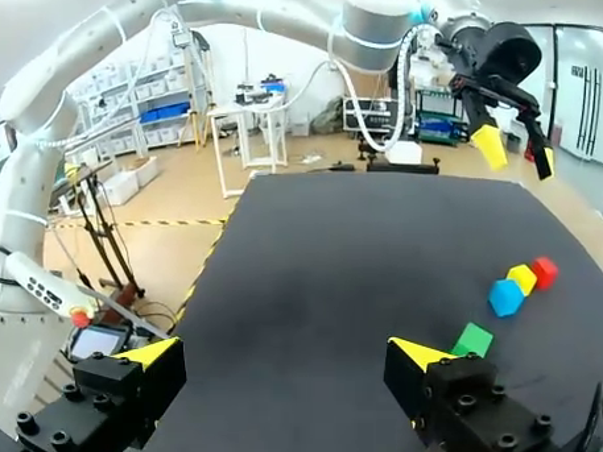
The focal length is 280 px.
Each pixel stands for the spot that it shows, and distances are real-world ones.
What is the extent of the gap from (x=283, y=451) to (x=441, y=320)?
20.2 centimetres

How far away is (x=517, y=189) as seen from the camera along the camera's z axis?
0.526 meters

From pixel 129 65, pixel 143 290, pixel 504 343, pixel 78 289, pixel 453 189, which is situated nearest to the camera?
pixel 504 343

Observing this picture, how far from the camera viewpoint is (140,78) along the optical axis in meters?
3.510

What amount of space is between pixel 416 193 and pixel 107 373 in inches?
21.17

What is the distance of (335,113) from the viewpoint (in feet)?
12.509

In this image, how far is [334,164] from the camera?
2874 millimetres

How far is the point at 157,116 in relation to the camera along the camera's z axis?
382.8 centimetres

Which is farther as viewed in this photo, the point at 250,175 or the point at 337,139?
the point at 337,139

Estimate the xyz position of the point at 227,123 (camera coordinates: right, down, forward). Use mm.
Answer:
(-1039, -1481, 3696)

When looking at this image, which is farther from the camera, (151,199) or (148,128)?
(148,128)

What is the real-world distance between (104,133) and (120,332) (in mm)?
2587

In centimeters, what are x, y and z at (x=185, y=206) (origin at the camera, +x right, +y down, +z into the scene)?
(-98.6, -17.9, 223.3)

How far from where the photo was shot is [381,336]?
250 mm

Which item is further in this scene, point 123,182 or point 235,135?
point 235,135

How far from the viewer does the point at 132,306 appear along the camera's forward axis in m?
1.269

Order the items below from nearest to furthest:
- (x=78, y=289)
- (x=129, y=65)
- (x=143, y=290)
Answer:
(x=78, y=289) → (x=143, y=290) → (x=129, y=65)

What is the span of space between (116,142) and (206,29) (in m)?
2.490

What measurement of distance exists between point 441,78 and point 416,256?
4531 mm

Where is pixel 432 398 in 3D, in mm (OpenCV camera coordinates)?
(37, 48, 61)

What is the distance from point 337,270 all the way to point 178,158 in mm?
3669

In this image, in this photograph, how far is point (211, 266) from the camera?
13.83 inches

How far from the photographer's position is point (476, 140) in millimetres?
214
